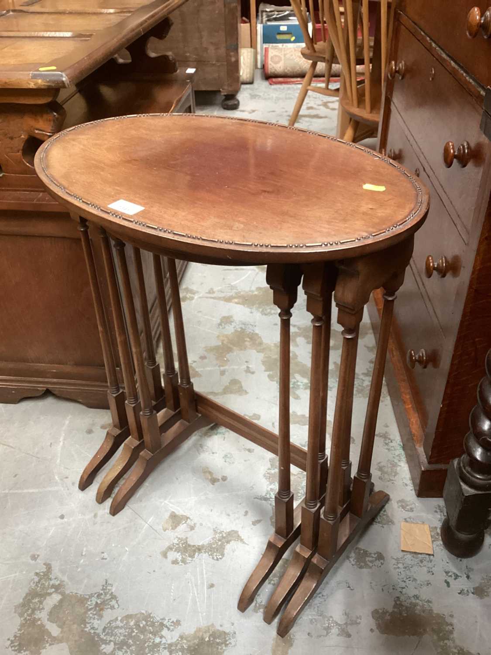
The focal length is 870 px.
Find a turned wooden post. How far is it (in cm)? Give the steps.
Pixel: (317, 371)
Opposite edges: (310, 548), (321, 263)
Apparent size = √((321 - 310)² + (548 - 263)²) = 285 px
Actual size ≈ 46.6 cm
Depth = focal length · actual size / apparent size = 870 · 46.6 / 285 = 142.3 cm
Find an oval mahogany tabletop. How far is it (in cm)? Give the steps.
Pixel: (231, 189)
Opposite edges: (35, 166), (425, 212)
Apparent size = √((425 - 35)² + (212 - 166)²) = 393 px
Actual size ≈ 61.7 cm
Depth = focal length · actual size / apparent size = 870 · 61.7 / 393 = 136.6 cm
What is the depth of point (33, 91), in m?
1.649
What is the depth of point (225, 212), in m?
1.302
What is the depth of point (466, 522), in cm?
165.0
